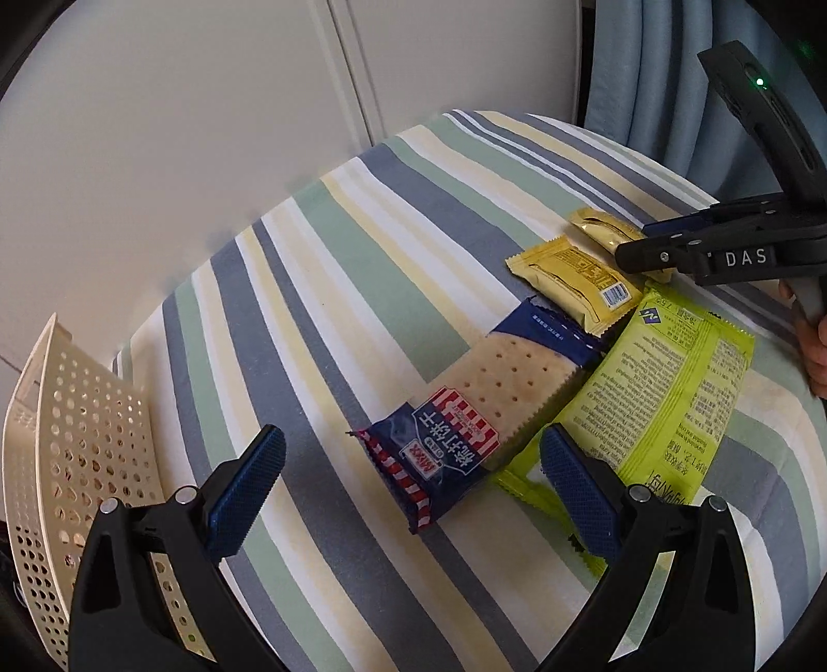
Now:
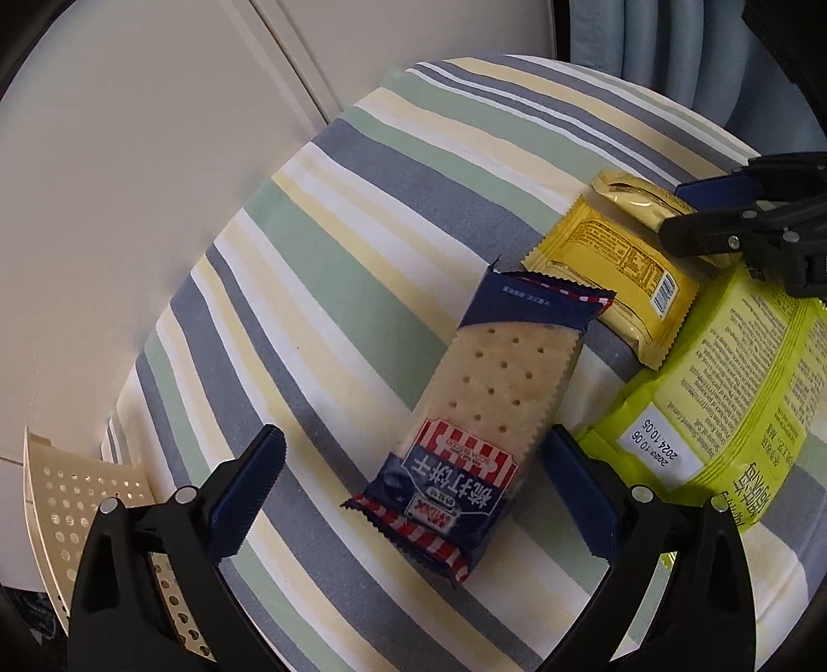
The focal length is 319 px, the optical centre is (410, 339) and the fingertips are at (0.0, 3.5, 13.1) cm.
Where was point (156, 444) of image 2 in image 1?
[166, 372]
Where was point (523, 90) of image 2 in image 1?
[533, 145]
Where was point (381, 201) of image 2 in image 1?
[407, 212]
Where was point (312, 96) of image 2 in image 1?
[365, 121]
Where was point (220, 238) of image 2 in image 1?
[266, 216]
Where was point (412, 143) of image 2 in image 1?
[438, 173]
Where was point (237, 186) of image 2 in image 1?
[289, 179]
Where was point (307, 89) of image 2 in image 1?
[363, 114]
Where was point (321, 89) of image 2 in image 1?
[374, 116]
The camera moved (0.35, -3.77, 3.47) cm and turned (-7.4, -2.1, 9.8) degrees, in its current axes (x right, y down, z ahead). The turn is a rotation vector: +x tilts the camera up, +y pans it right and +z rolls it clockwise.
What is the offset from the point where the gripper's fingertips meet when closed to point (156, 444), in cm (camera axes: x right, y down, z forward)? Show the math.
In image 1: (166, 372)
Lens distortion: too large to triangulate
Estimated depth ~ 14.3 cm
Right of the camera ~ -15.7 cm
Down from the camera ~ 6.5 cm
Offset = (right, down, depth) - fingertips = (-15.7, 6.5, 14.3) - (0.0, 3.5, 13.1) = (-15.7, 3.0, 1.2) cm
If I closed now, would that point be between the fingertips? no
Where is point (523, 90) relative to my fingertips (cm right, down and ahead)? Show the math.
In image 1: (533, 145)
Lens distortion: too large to triangulate
Estimated depth ~ 16.1 cm
Right of the camera ~ 7.9 cm
Down from the camera ~ -17.3 cm
Offset = (right, down, depth) - fingertips = (7.9, -17.3, 16.1) - (0.0, 3.5, 13.1) = (7.9, -20.8, 3.0) cm
If I closed now, would that point be between the fingertips? no
